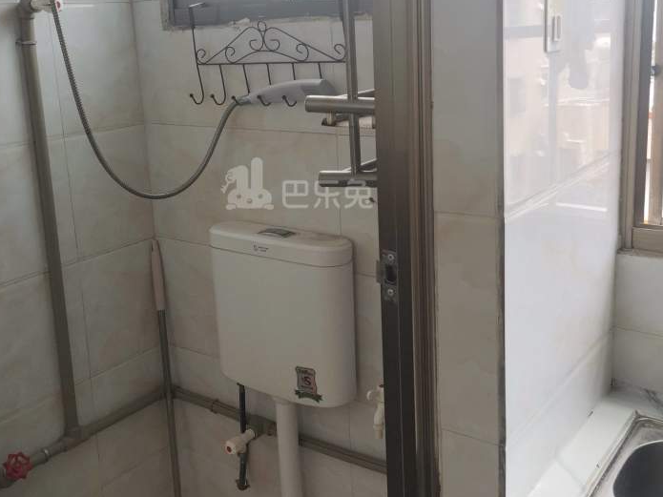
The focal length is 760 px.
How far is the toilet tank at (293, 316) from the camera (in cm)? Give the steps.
Edges: (282, 227), (282, 401)
Physical span ≈ 38.6 cm
Span in the image = 401 − 227 = 174 px
Distance = focal length × physical span ÷ span in the image = 760 × 38.6 ÷ 174 = 168.6 cm
